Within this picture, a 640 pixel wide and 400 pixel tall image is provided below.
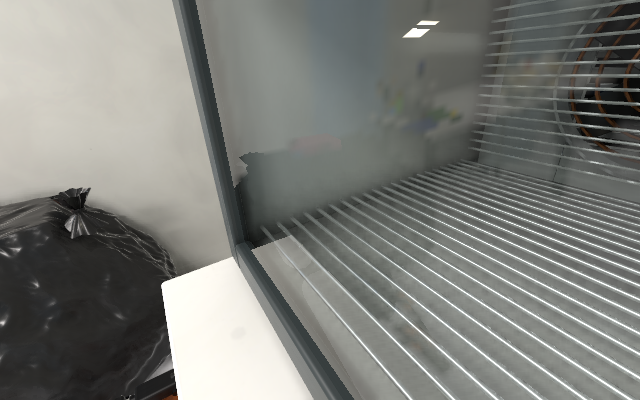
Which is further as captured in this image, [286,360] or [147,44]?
[147,44]

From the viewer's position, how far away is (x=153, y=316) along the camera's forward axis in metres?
1.04

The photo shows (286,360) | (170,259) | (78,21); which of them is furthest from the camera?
(170,259)

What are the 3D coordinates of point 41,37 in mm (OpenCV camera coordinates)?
(-934, -545, 934)

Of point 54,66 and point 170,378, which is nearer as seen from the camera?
point 170,378

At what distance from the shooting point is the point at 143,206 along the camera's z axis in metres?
1.28

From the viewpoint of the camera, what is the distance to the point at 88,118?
106.9 centimetres

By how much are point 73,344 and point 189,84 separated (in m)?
1.02

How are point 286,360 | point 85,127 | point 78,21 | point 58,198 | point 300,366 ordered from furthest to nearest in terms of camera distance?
point 85,127 > point 78,21 > point 58,198 > point 286,360 > point 300,366

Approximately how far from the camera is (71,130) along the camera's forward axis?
105.5 centimetres

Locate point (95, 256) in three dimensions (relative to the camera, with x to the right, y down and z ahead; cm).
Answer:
(-76.5, 19.3, 94.8)

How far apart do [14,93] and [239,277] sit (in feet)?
4.11

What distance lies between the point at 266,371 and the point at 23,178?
137.3 cm

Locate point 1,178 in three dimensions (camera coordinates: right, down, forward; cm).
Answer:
(-114.5, -7.7, 100.0)

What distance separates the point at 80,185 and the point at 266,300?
4.370 ft

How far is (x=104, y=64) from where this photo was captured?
104.0 cm

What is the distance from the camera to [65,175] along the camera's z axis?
1.09 metres

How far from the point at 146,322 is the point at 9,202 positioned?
26.77 inches

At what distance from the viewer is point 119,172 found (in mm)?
1182

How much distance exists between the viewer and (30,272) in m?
0.82

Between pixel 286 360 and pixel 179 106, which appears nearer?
pixel 286 360

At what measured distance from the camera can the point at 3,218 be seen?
92.2cm

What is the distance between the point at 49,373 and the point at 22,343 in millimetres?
115
